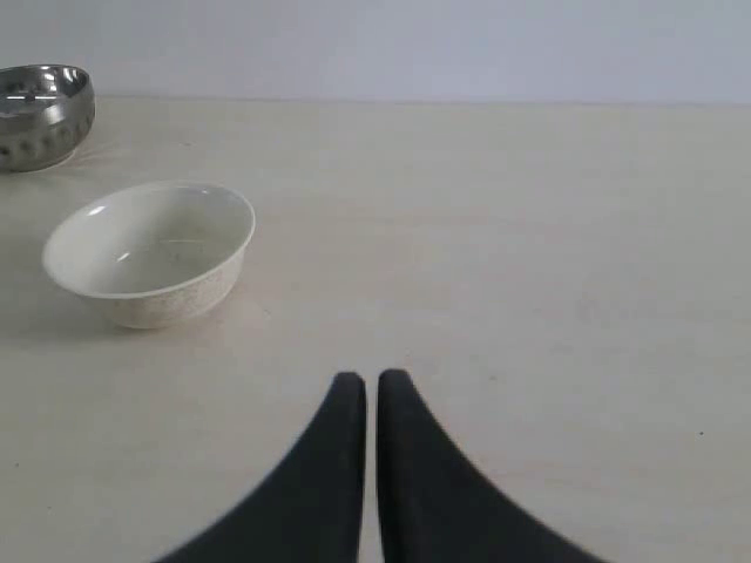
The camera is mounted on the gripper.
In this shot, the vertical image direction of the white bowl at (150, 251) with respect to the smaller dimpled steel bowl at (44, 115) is down.
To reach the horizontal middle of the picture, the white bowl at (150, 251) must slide right.
